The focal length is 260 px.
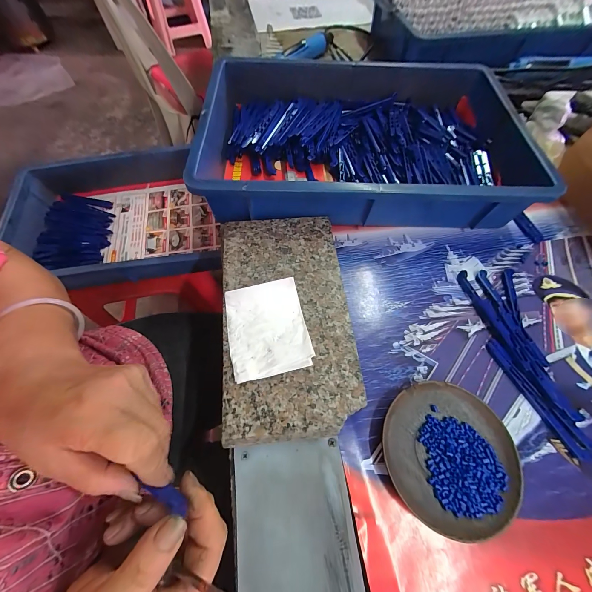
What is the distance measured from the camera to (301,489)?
214mm

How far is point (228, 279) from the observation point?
0.29 m

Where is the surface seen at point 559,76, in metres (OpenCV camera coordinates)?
(0.487, -0.404, 0.473)

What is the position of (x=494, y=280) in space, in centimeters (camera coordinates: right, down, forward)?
(25.0, -2.0, 32.3)

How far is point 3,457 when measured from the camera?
0.583 ft

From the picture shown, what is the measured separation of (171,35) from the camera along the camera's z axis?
1.97 metres

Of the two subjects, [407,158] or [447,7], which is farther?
[447,7]

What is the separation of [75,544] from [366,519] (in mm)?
238

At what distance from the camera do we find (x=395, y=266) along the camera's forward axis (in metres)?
0.33

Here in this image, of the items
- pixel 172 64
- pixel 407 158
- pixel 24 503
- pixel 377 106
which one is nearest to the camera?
pixel 24 503

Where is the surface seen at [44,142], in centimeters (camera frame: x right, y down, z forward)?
(-150.0, -91.8, 152.7)

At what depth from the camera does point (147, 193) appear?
1.952ft

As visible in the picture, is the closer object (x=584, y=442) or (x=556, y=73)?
(x=584, y=442)

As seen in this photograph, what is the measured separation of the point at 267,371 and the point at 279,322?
5.1 centimetres

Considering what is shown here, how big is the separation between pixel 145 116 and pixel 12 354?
195.9 cm

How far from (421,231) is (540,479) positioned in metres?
0.29

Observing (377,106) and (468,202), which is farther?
(377,106)

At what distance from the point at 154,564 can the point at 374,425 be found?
186 mm

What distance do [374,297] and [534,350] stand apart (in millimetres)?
173

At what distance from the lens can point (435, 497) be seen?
216 mm

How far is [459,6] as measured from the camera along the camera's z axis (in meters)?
0.53

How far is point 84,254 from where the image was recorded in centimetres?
50.7

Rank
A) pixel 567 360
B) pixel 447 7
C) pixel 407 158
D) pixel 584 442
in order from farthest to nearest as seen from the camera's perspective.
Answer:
pixel 447 7 → pixel 407 158 → pixel 567 360 → pixel 584 442
